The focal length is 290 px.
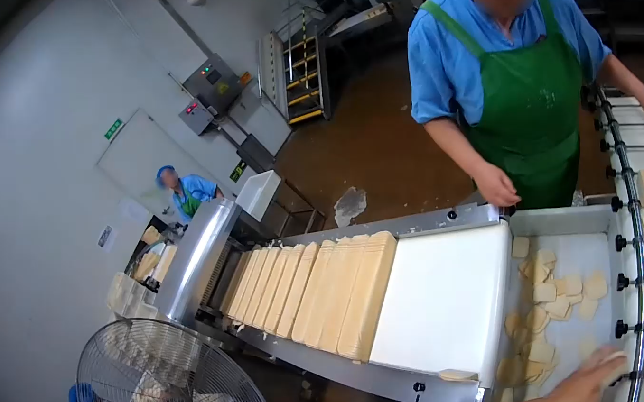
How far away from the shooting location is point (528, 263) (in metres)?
0.74

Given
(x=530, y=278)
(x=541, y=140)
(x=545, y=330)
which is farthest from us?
(x=530, y=278)

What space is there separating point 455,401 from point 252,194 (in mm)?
2137

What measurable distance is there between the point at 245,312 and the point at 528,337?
1.11m

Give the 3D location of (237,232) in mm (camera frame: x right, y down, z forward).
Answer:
(-502, 181, 1655)

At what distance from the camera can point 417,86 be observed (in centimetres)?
65.5

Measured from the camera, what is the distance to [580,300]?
0.58 metres

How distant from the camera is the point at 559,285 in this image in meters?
0.64

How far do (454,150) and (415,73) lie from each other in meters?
0.22

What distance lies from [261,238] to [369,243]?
0.81 m

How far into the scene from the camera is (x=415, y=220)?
0.86 m

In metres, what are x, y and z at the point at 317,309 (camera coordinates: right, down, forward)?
(-0.024, 0.348, 0.896)

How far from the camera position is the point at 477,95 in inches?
21.44

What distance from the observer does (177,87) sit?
3.41m

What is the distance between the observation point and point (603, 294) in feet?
1.72

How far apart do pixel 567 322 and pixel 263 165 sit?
404.8 cm

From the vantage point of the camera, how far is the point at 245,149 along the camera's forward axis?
409.1 cm

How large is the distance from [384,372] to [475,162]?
1.898 ft

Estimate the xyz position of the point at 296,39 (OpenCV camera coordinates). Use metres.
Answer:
(-0.460, -2.319, 3.755)

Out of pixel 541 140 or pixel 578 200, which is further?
pixel 578 200

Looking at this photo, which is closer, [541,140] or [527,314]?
[541,140]

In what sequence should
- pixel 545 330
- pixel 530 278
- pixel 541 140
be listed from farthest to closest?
pixel 530 278 → pixel 545 330 → pixel 541 140
